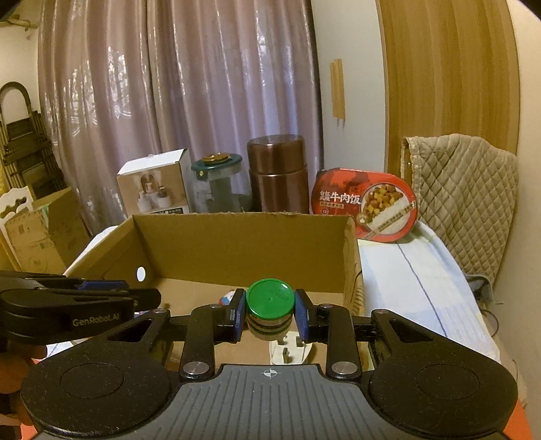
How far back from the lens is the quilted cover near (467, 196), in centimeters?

Somewhere near 47.7 cm.

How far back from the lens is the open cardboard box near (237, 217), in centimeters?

Somewhere near 32.4 cm.

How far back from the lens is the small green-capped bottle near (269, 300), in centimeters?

Somewhere near 11.9 cm.

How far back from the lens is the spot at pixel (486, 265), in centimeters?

Somewhere near 54.1 cm.

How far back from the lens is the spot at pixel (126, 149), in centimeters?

Somewhere near 128.4 cm.

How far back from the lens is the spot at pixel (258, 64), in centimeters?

Somewhere near 105.6 cm.

